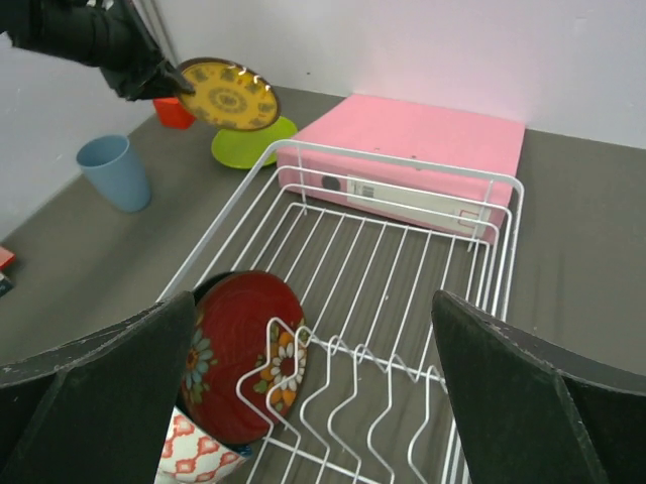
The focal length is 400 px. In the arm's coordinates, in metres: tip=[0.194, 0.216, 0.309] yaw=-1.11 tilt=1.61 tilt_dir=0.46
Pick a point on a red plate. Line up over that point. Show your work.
Red plate: at (236, 310)
Going straight down, the gripper lands at: (351, 475)
Offset right in the image ≈ -0.096 m
Offset up in the image ≈ 0.116 m
Image right, in the arm's axes = (cos(yaw), sin(yaw)) = (cos(-1.11), sin(-1.11)) = (0.445, -0.896)
Image up, in the arm's axes = (-sin(yaw), cos(yaw)) = (0.896, 0.445)
Move = offset right × image right + offset up × image up = -0.096 × (0.445, -0.896) + 0.116 × (0.896, 0.445) = (0.061, 0.138) m
Goal = tip + move = (0.194, 0.216) + (0.061, 0.138) = (0.255, 0.354) m
Distance to move = √(0.061² + 0.138²) = 0.151 m
Lined up already (within 0.02 m)? 0.151 ≥ 0.02, so no
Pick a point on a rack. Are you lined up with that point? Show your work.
Rack: at (370, 418)
Going straight down, the gripper lands at: (351, 475)
Offset right in the image ≈ 0.021 m
Offset up in the image ≈ 0.050 m
Image right, in the arm's axes = (cos(yaw), sin(yaw)) = (cos(-1.11), sin(-1.11)) = (0.445, -0.896)
Image up, in the arm's axes = (-sin(yaw), cos(yaw)) = (0.896, 0.445)
Move = offset right × image right + offset up × image up = 0.021 × (0.445, -0.896) + 0.050 × (0.896, 0.445) = (0.054, 0.003) m
Goal = tip + move = (0.194, 0.216) + (0.054, 0.003) = (0.248, 0.219) m
Distance to move = √(0.054² + 0.003²) = 0.054 m
Lined up (within 0.02 m)? 0.054 ≥ 0.02, so no
